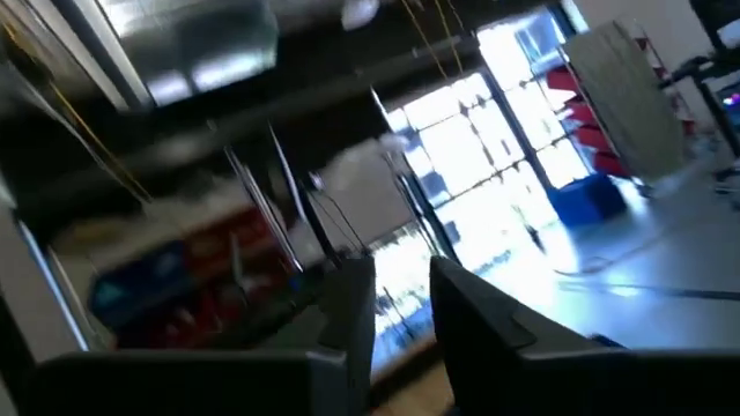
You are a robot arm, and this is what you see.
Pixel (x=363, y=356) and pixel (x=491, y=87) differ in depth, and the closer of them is pixel (x=363, y=356).
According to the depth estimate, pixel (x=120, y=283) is 213.3cm from the camera.
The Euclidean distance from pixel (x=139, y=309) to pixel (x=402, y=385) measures 193.8cm.
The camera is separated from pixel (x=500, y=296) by 7.8cm.
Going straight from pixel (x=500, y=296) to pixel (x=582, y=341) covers 1.9cm.
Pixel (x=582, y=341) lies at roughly 6.1cm from the camera.
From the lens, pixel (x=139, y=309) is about 210.7cm away.
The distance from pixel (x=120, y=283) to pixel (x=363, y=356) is 254.3cm.
